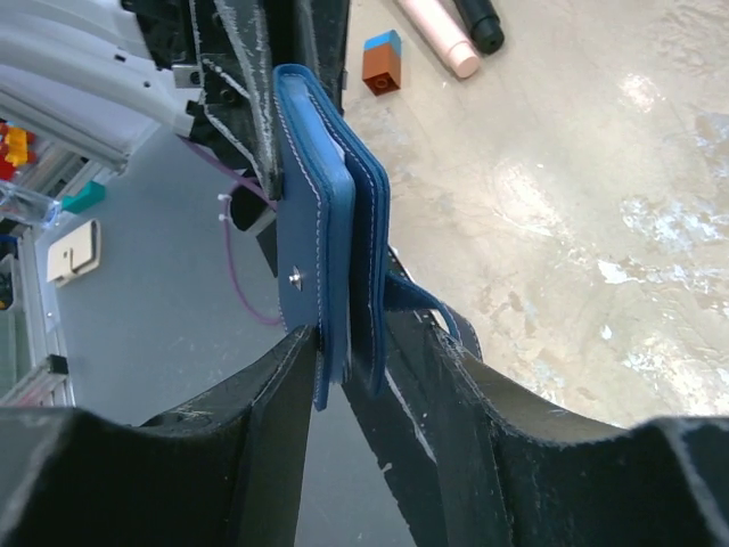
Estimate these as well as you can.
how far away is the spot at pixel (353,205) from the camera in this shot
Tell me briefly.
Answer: 10.9 centimetres, roughly.
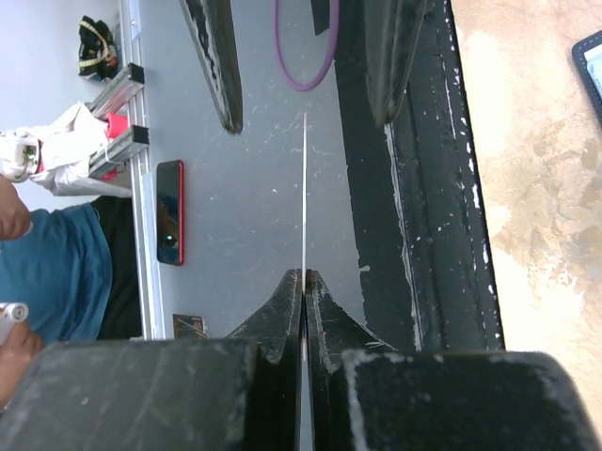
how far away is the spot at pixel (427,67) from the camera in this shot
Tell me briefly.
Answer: 29.4 centimetres, roughly.
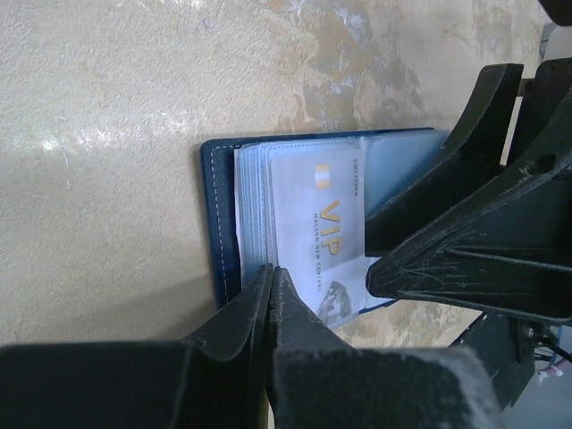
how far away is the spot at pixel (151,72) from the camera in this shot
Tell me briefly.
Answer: 12.5 centimetres, roughly.
